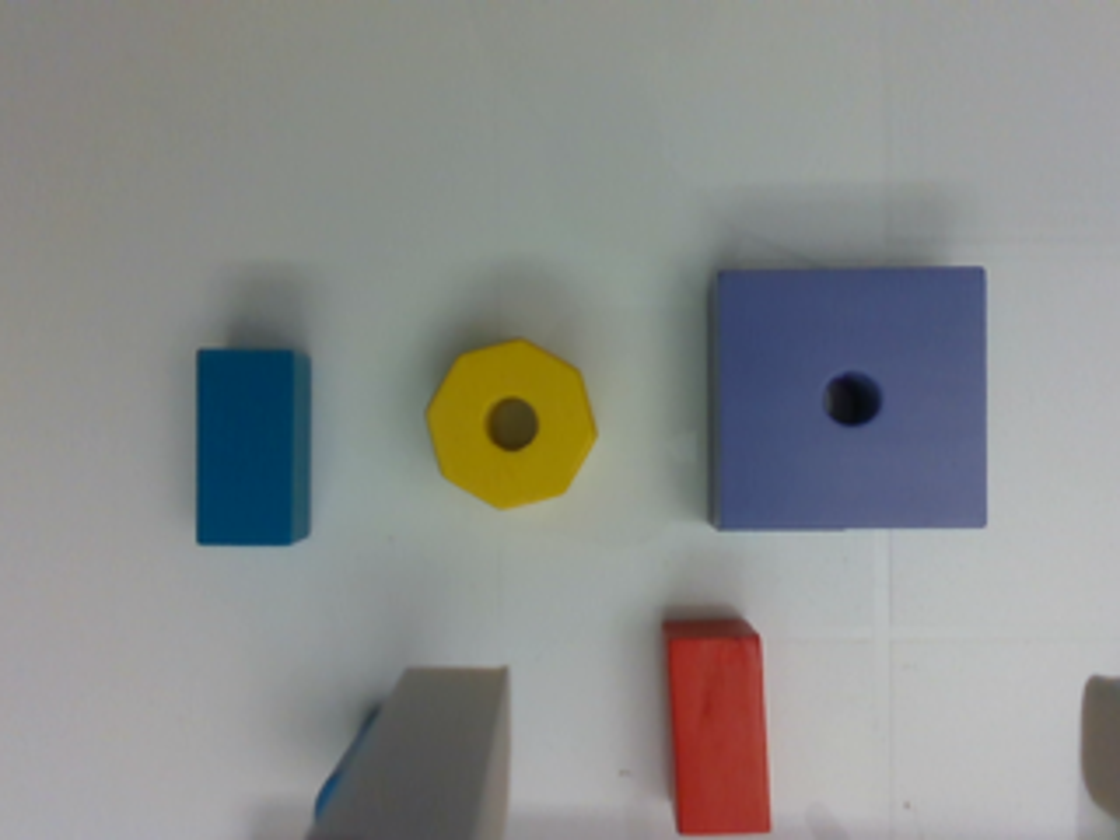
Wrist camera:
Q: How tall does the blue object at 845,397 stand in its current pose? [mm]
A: 30 millimeters.
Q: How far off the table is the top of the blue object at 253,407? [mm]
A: 26 millimeters.
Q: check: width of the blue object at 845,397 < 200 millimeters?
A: Yes.
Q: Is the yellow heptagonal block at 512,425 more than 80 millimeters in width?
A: No.
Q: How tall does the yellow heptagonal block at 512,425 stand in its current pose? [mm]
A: 30 millimeters.
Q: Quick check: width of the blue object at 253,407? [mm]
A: 33 millimeters.
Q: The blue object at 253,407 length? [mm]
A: 59 millimeters.
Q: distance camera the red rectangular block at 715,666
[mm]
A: 326 millimeters.
